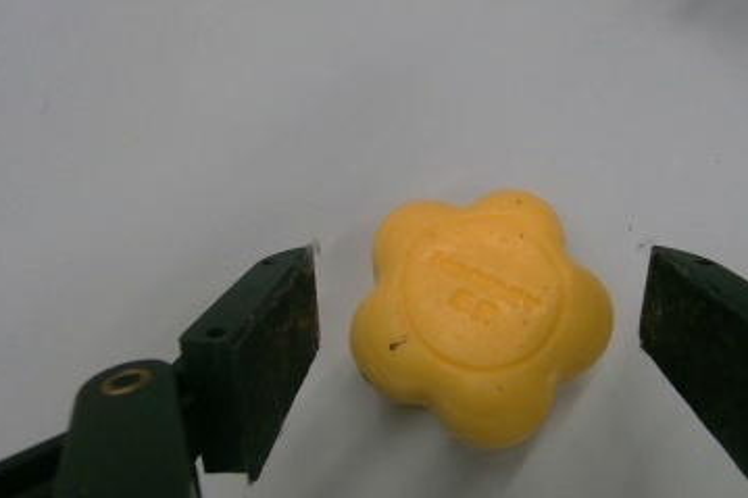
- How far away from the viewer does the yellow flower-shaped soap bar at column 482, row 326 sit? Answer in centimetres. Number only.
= 10.4
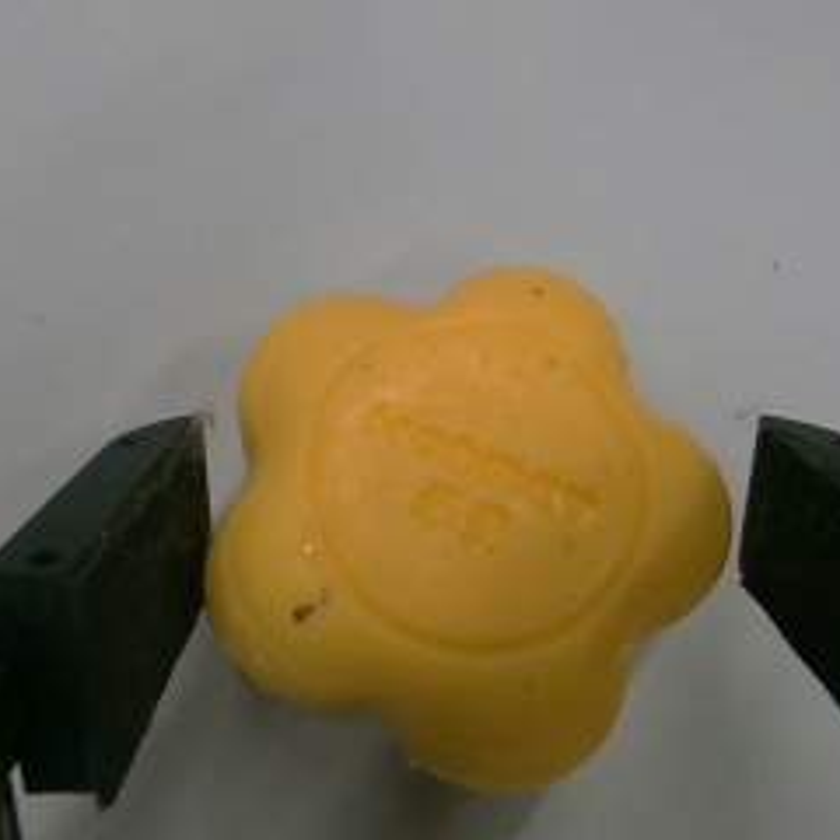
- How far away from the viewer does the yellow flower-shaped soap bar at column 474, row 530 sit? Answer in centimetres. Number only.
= 7.3
